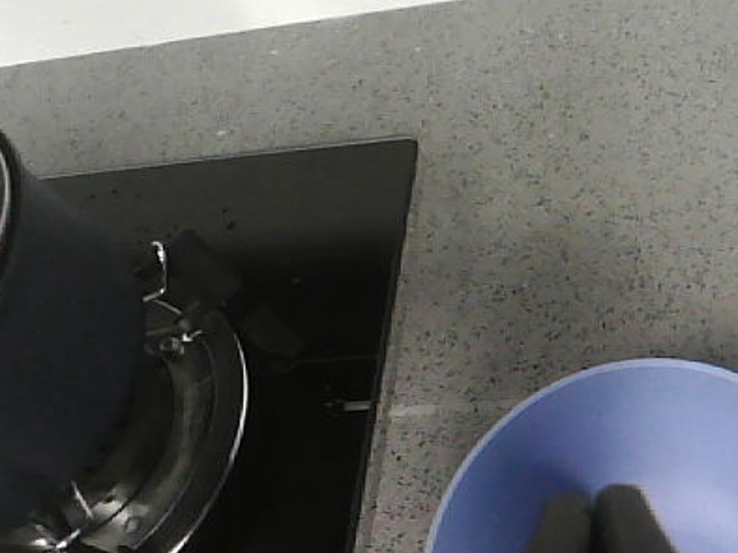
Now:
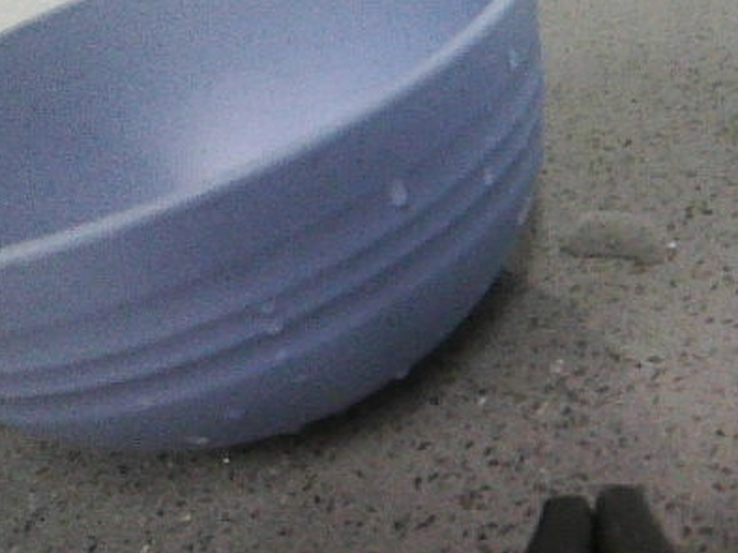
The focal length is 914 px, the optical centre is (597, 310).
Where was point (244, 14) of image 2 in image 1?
[630, 397]
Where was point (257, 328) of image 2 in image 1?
out of view
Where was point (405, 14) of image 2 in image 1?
out of view
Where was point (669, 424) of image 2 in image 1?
out of view
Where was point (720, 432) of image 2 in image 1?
out of view
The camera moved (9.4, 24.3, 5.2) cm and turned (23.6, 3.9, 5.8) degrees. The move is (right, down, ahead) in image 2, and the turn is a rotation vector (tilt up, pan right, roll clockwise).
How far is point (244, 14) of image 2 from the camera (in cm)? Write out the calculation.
In image 1: (630, 397)
Lens distortion: small
Without the rotation = (630, 397) rotated by (-23.6, -3.9, -5.8) degrees = (598, 815)
Disparity in y = 815 - 14 = 801 px
Pixels from centre = 815 - 310 = 505 px
Depth = (focal length · move down - pixels from centre · move ahead) / disparity = (914 · 24.3 - 505 · 5.2) / 801 = (22210.2 - 2626) / 801 = 19584.2 / 801 = 24.4 cm
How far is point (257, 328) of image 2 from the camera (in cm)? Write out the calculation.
In image 1: out of view, so can't triangulate
Depth ≈ 14.3 cm
